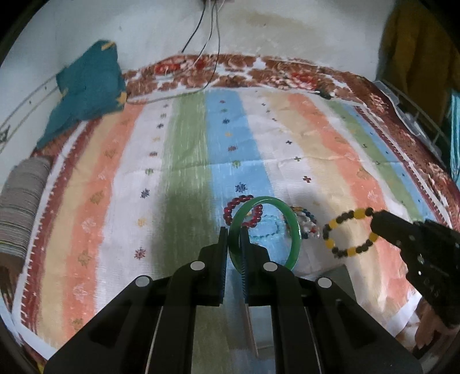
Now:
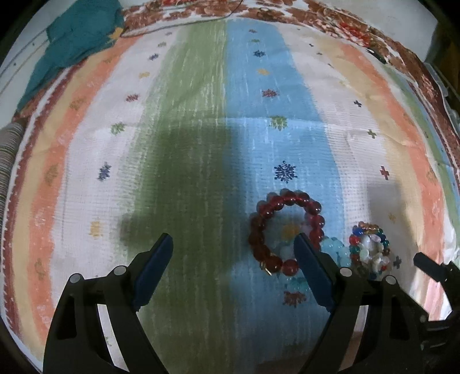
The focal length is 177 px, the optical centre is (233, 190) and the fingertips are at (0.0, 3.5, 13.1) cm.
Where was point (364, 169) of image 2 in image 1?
[289, 179]
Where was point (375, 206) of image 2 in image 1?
[299, 198]
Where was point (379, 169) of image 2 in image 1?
[302, 177]
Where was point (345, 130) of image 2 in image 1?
[277, 161]
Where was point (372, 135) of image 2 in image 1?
[298, 159]
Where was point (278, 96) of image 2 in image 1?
[236, 149]
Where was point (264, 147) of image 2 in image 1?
[229, 177]
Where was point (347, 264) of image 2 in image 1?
[282, 228]
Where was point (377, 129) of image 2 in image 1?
[303, 155]
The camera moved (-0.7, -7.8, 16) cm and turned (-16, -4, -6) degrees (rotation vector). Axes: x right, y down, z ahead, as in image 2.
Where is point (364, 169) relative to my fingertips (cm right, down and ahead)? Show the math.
In image 1: (289, 179)
Lens distortion: too large to triangulate
Depth by eye ≈ 16.6 cm
Right of the camera ≈ 15.5 cm
Down from the camera ≈ -2.4 cm
From the fingertips = (right, down, depth) - fingertips = (15.5, -2.4, 16.6) - (0.0, 3.5, 13.1) = (15.5, -5.9, 3.5) cm
Between the fingers? no
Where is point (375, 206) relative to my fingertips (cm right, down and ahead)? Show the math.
In image 1: (299, 198)
Lens distortion: too large to triangulate
Depth by eye ≈ 15.3 cm
Right of the camera ≈ 16.3 cm
Down from the camera ≈ 1.8 cm
From the fingertips = (right, down, depth) - fingertips = (16.3, 1.8, 15.3) - (0.0, 3.5, 13.1) = (16.3, -1.7, 2.2) cm
Between the fingers? no
